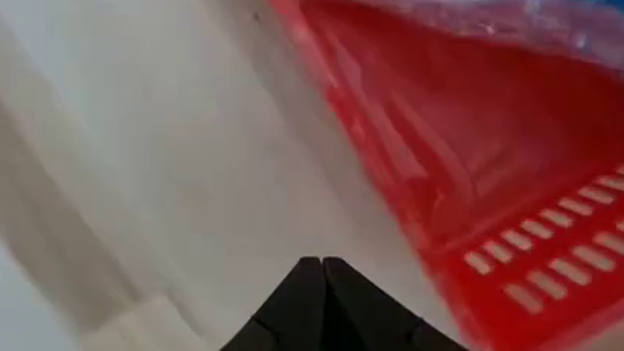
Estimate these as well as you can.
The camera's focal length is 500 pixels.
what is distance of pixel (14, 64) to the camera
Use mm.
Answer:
155
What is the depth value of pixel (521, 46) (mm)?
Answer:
155
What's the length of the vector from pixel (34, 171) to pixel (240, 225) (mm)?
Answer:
71
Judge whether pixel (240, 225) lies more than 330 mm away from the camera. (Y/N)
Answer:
N
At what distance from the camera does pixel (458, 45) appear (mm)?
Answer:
158
